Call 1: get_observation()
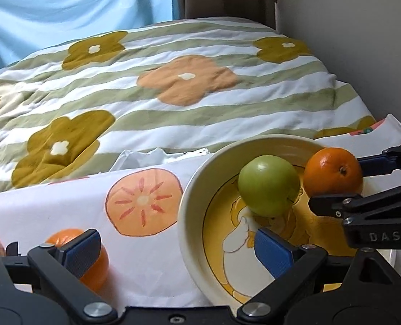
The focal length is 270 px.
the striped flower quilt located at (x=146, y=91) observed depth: 71.5cm
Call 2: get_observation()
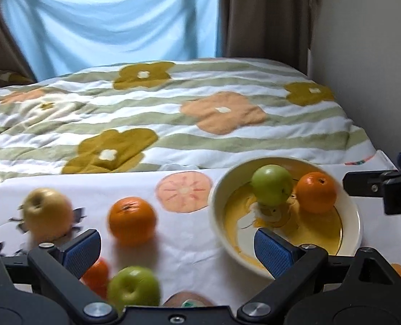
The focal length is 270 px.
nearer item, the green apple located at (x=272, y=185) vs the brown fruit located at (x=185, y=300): the brown fruit
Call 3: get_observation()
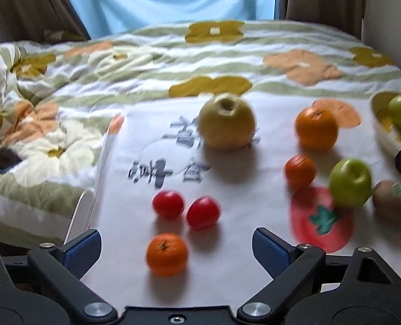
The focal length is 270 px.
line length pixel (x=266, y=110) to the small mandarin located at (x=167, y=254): 27.2cm
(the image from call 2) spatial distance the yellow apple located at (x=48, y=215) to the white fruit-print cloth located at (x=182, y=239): 16.8cm
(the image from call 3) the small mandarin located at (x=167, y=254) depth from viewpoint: 21.8cm
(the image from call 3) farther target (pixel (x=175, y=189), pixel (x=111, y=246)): pixel (x=175, y=189)
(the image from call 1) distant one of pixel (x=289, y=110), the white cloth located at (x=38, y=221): pixel (x=289, y=110)
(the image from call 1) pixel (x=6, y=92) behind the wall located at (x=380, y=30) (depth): 13.9cm
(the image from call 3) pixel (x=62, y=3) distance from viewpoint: 123.4cm
